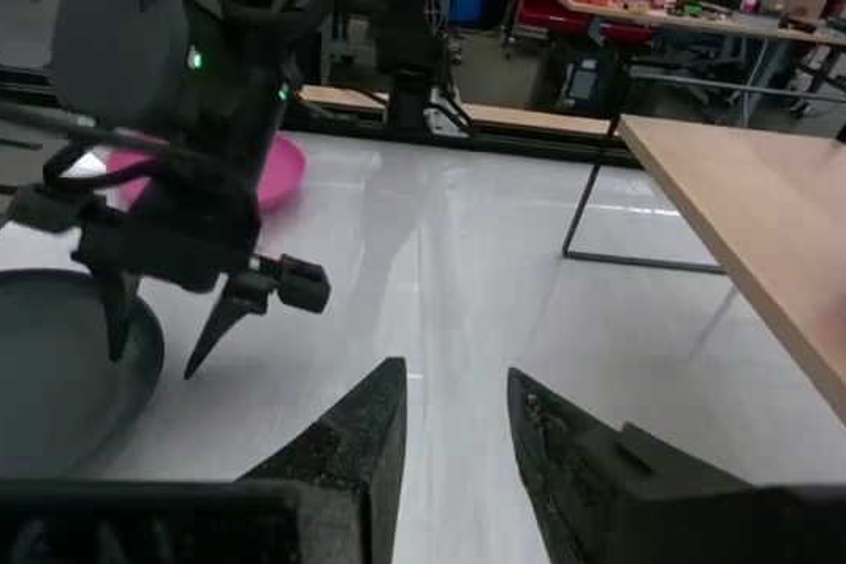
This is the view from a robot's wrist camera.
### Picture-wise, does getting the wooden board seen at x=789, y=205 to the black plate seen at x=15, y=401 require moving it down or up? Answer in JSON.
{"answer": "down"}

### On the image's horizontal axis, does the wooden board seen at x=789, y=205 fall left or right of the black plate seen at x=15, y=401? Answer in JSON.
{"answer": "right"}

### Does a forward move of 0.4 meters leave the gripper's fingertips short of the black plate seen at x=15, y=401? Answer in JSON.
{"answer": false}

### Would the gripper fingertips undershoot the wooden board seen at x=789, y=205 given a forward move of 0.15 meters? Answer in JSON.
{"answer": true}

